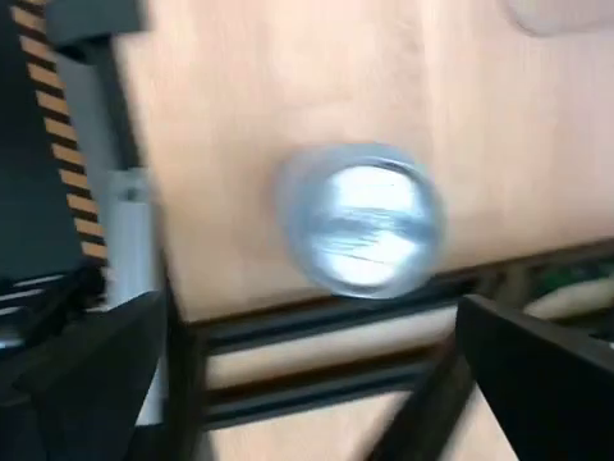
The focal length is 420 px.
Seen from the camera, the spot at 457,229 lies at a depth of 30.1 cm.
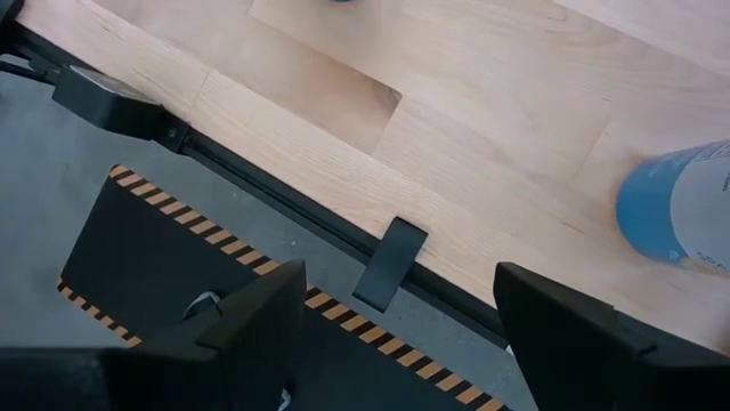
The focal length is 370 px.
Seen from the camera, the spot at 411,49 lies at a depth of 24.7 cm.
